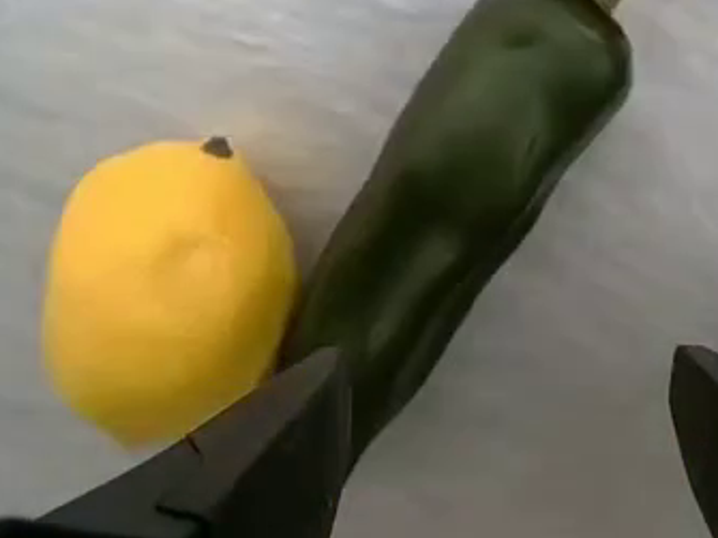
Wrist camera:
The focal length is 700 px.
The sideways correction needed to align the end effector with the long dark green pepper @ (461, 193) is 0.009m to the left.
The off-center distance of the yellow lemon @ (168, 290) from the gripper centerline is 0.064m to the left.
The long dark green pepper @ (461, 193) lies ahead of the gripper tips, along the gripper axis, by 0.035m.
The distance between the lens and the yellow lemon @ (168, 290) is 0.131m.
